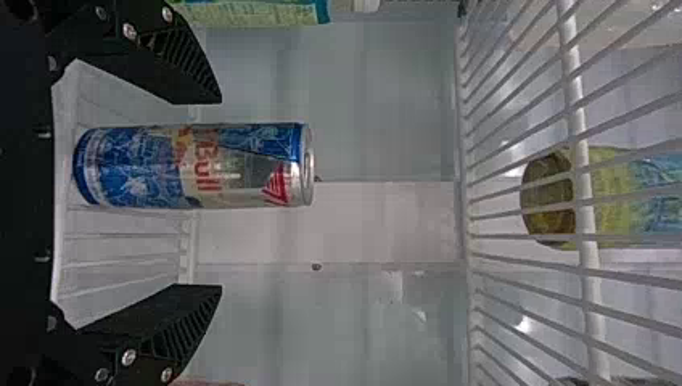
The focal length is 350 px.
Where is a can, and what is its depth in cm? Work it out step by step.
Pixel: (221, 164)
Endpoints: (73, 169), (312, 164)
Apparent size = sqrt((312 - 73)**2 + (169 - 164)**2) = 239 px
Physical size ~ 13.4 cm
Depth = focal length * physical size / apparent size = 350 * 13.4 / 239 = 19.6 cm
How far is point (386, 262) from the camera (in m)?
0.35
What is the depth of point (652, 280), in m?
0.14
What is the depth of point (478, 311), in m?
0.32
